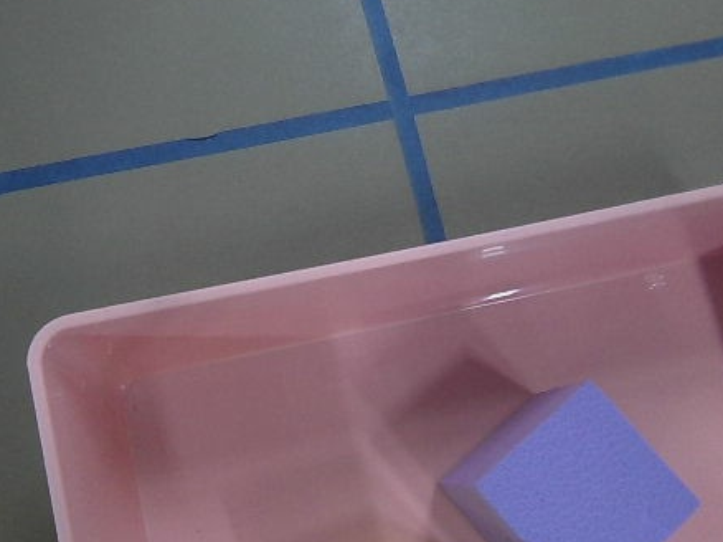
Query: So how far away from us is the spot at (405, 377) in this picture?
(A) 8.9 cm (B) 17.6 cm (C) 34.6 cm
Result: C
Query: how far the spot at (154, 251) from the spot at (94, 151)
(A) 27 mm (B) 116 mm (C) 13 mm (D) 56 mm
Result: D
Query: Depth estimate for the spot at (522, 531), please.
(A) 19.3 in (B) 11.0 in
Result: B
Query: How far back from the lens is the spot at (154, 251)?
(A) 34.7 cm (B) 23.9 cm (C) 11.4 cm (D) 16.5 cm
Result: A
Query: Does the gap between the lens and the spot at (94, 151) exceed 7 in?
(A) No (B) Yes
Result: B
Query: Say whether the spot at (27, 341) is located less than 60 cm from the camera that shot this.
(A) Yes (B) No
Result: A
